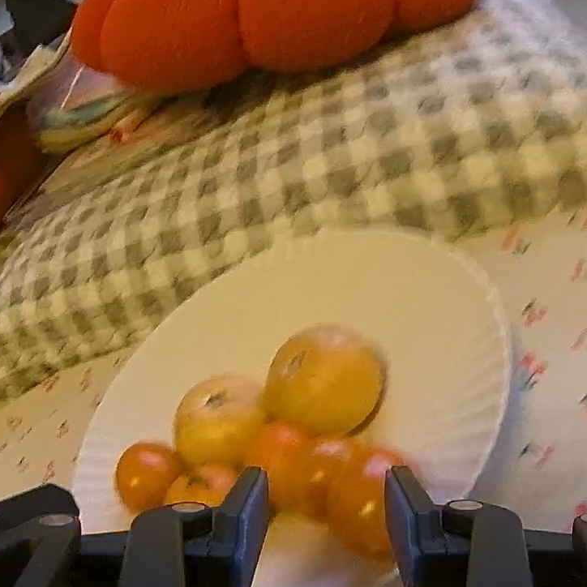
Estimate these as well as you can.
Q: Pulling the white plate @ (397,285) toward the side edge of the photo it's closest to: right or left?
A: right
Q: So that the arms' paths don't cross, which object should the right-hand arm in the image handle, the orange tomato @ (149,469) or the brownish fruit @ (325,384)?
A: the brownish fruit
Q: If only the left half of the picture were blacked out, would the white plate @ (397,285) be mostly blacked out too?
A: no
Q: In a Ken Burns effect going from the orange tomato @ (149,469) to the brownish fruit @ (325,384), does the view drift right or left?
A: right
